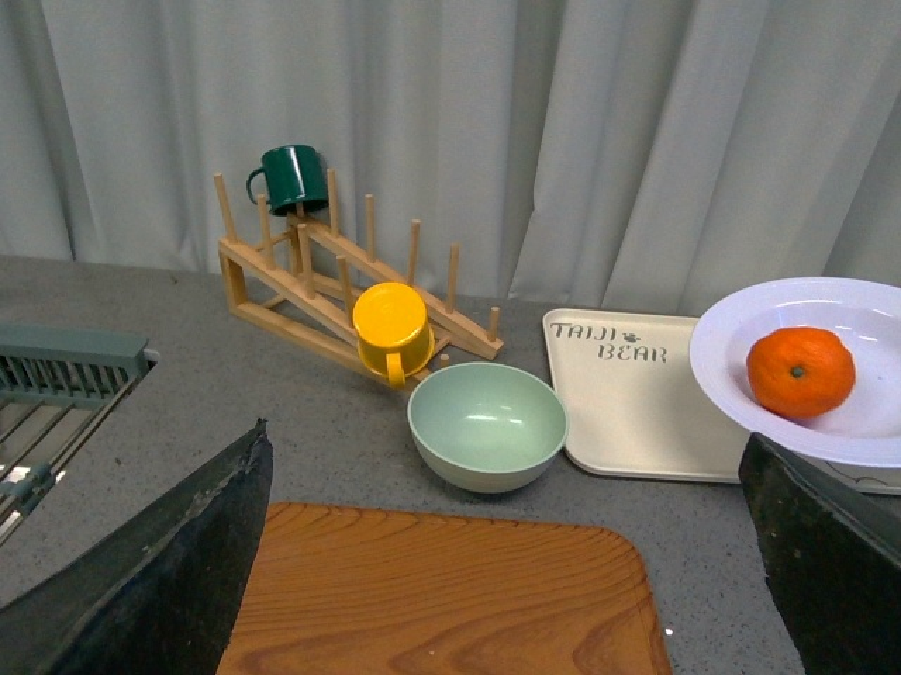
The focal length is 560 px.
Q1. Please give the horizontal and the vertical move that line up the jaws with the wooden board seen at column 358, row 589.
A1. The sideways and vertical offset from the gripper's axis to the wooden board is 7.3 centimeters left and 27.0 centimeters down.

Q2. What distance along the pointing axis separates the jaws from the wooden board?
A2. The along-axis distance from the fingertips to the wooden board works out to 17.0 centimeters.

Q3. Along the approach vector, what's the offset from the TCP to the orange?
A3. Along where the gripper points, the separation between its tips and the orange is 29.8 centimeters.

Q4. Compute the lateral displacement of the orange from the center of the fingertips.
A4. To be in line with the orange, the fingertips should slide 27.5 centimeters right.

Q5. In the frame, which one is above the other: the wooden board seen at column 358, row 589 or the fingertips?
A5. The fingertips appear above the wooden board seen at column 358, row 589 in the frame.

